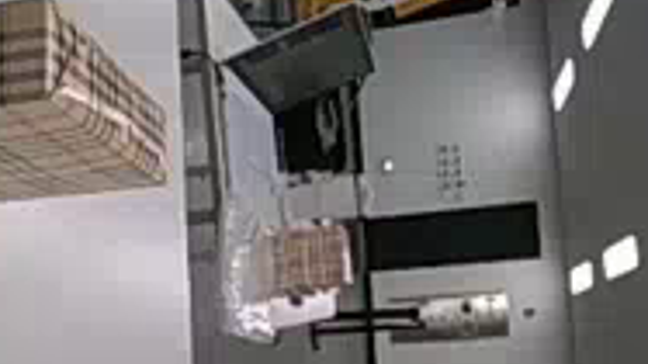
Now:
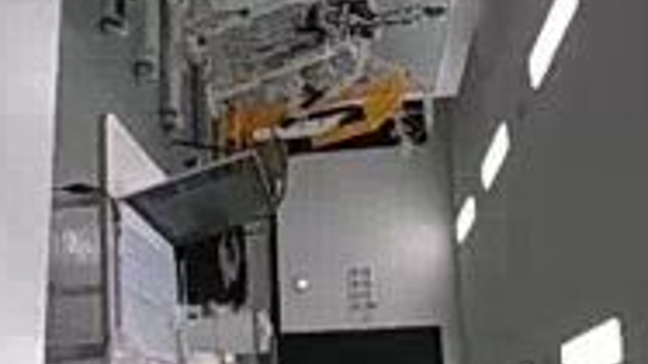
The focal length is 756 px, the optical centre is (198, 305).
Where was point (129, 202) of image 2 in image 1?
[231, 66]
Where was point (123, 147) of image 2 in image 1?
[219, 11]
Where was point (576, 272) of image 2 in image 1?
out of view
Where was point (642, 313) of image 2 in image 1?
out of view
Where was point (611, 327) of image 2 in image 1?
out of view
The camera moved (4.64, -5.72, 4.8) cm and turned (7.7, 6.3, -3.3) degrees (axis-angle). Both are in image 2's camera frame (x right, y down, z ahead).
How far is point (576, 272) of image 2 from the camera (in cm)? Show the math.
In image 1: out of view, so can't triangulate
Estimated depth ≈ 549.7 cm
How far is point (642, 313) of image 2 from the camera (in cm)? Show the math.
In image 1: out of view, so can't triangulate
Estimated depth ≈ 428.5 cm
